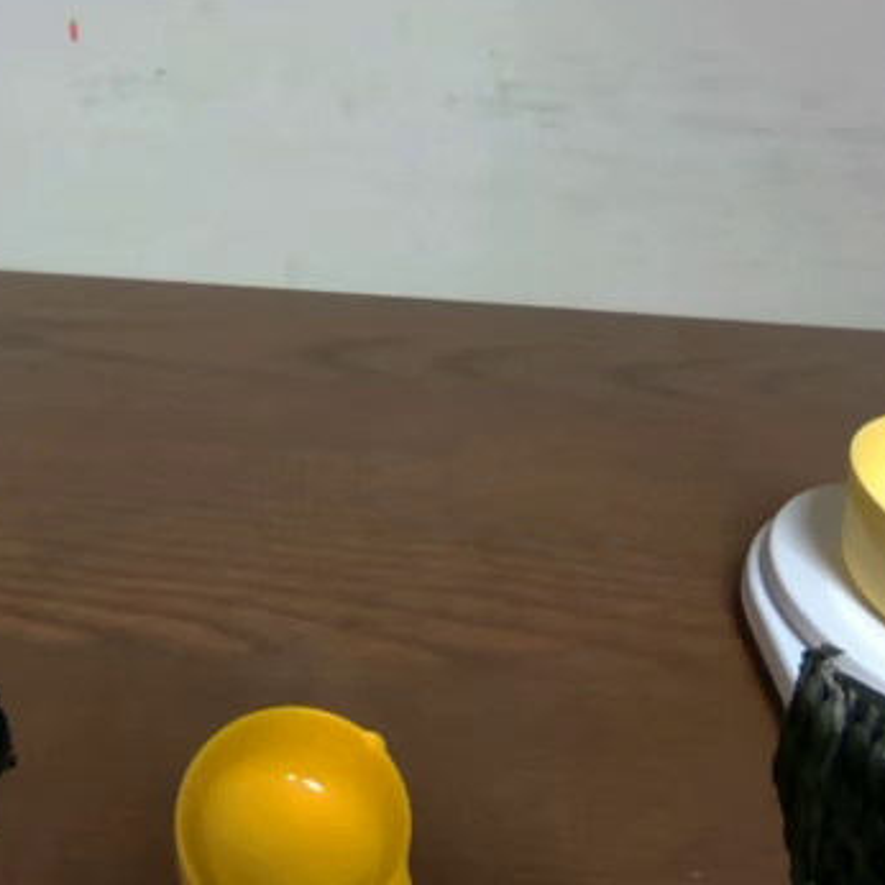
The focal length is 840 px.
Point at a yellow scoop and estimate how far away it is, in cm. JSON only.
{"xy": [292, 804], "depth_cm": 24.7}
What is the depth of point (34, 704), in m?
0.287
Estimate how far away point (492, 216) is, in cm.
58.3
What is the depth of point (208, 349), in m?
0.522
